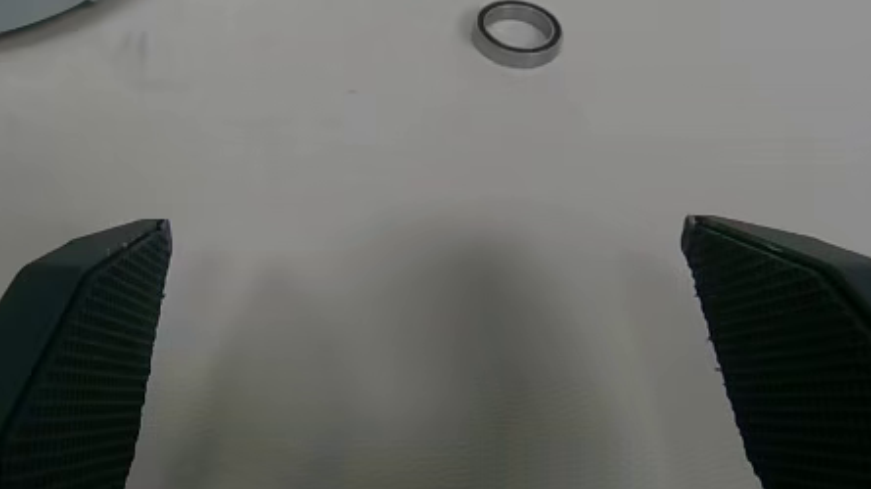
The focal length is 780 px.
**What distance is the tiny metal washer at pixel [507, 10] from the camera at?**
7.3 inches

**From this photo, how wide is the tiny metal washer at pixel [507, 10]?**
0.8 inches

